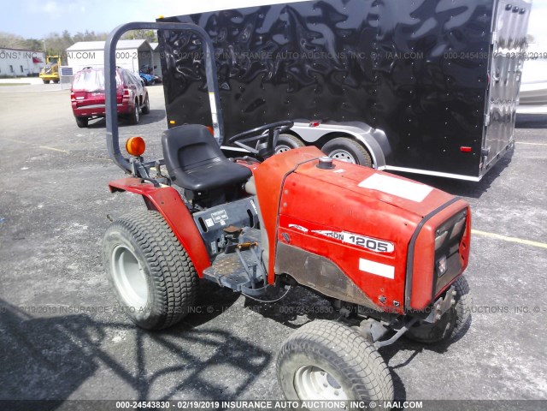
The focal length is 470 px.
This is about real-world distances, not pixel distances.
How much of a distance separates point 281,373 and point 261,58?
5.48 metres

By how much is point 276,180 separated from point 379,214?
2.22 ft

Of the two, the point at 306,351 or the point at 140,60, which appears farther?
the point at 140,60

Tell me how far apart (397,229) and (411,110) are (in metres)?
4.03

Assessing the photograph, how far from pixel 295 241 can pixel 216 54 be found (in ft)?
18.7

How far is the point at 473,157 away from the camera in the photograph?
5.62m

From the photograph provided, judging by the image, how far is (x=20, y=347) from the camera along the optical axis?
3143 mm

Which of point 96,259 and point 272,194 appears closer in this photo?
point 272,194

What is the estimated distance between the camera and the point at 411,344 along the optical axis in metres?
3.11

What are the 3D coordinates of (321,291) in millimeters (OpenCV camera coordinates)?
(265, 471, 2553)

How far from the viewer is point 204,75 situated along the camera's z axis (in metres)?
7.79

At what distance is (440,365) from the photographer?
2930 mm

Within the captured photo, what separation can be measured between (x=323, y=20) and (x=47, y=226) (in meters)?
4.34

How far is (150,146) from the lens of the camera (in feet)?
32.3

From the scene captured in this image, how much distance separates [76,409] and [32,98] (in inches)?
937

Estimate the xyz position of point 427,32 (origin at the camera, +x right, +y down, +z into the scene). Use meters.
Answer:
(1.83, -2.06, 5.53)

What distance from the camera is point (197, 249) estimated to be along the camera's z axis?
312 centimetres

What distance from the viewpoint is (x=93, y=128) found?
12609 mm

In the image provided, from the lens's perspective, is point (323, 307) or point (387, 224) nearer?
point (387, 224)

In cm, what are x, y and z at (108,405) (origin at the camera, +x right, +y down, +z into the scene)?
(-93, 112, 262)

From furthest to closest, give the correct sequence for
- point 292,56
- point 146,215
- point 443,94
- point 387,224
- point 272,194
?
point 292,56 > point 443,94 > point 146,215 > point 272,194 > point 387,224

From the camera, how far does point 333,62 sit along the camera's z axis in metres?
6.32

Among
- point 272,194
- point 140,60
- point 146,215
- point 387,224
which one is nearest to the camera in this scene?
point 387,224
